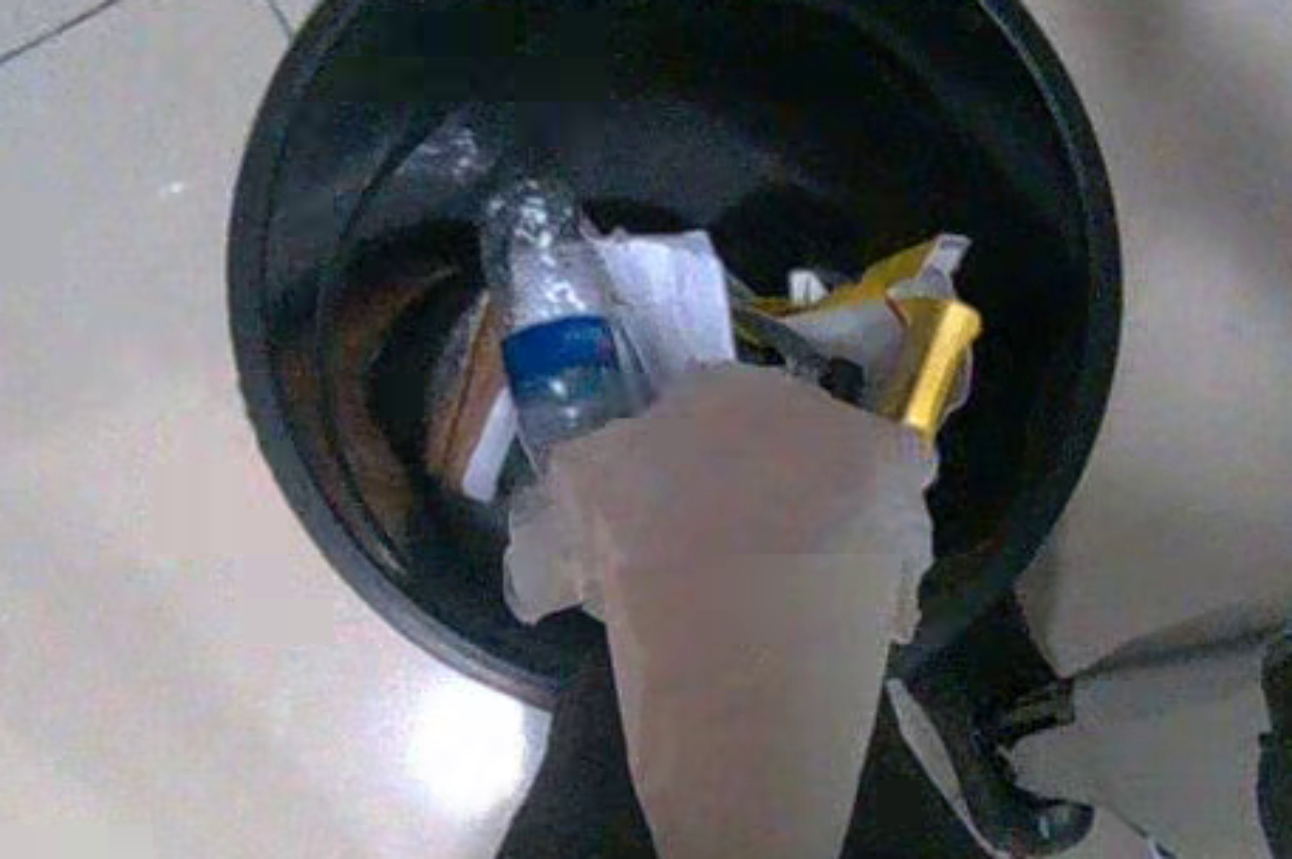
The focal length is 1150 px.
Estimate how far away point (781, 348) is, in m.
0.46
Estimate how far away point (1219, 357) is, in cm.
58.7
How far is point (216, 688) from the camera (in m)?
0.57
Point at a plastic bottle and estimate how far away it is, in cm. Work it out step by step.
Pixel: (569, 371)
Endpoints: (510, 330), (615, 297)
Span in pixels = sqrt((615 - 510)^2 + (330 - 297)^2) = 110 px
True span: about 4.6 cm
Distance from the camera = focal length * true span / span in pixels = 1150 * 4.6 / 110 = 48.1 cm
